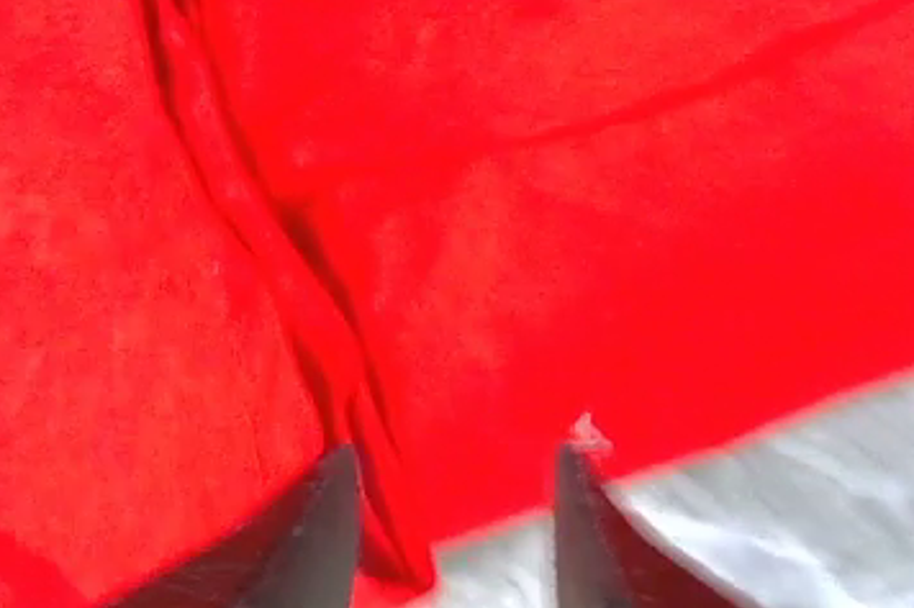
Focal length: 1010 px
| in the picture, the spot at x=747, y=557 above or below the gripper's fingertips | below |
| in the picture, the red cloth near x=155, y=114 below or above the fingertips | above |
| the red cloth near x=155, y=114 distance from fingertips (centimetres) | 10.3 |
